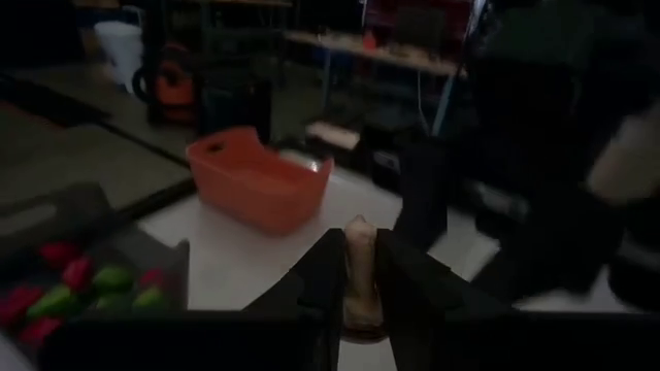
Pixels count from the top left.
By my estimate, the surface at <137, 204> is 0.5m from the camera.
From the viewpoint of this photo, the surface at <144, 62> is 2.9m away.
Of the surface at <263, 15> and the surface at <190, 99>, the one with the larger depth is the surface at <263, 15>.
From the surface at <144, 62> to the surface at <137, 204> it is 3.0m.
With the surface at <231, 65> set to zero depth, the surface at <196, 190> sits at -2.4m.
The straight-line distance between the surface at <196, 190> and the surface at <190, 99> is 2.4m.
